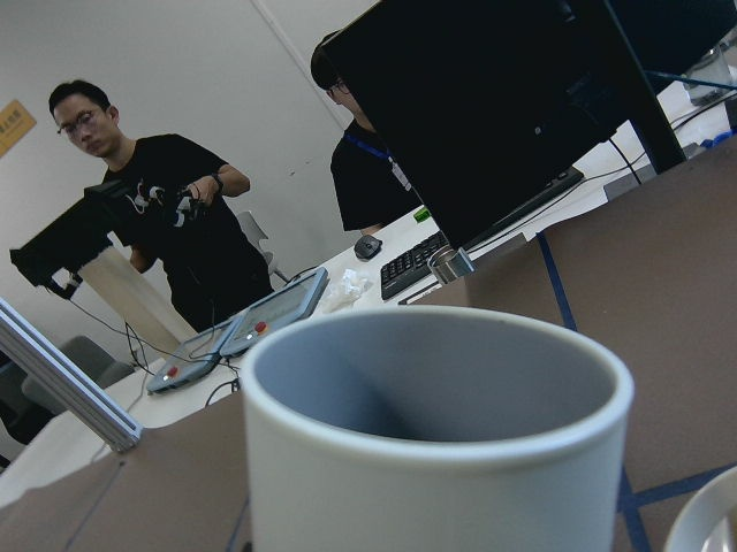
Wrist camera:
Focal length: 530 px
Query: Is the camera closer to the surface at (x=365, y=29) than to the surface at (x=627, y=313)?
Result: No.
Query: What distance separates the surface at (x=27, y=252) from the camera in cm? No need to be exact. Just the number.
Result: 157
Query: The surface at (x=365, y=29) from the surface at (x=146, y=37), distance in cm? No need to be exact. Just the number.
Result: 222
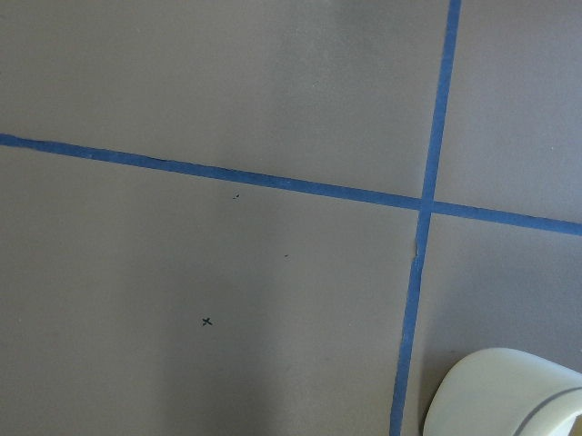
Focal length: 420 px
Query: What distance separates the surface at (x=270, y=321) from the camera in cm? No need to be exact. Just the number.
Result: 35
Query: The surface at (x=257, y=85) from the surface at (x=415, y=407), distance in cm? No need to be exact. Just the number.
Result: 30
